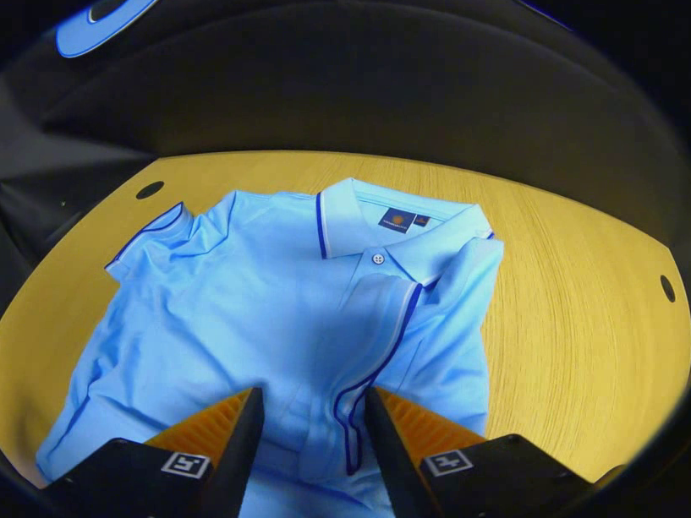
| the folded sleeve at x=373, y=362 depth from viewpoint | 14.7 cm |
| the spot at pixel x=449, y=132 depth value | 28.1 cm |
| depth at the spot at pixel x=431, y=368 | 14.8 cm |
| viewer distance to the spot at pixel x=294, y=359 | 15.8 cm |
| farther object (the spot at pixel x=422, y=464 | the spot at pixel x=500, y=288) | The spot at pixel x=500, y=288 |
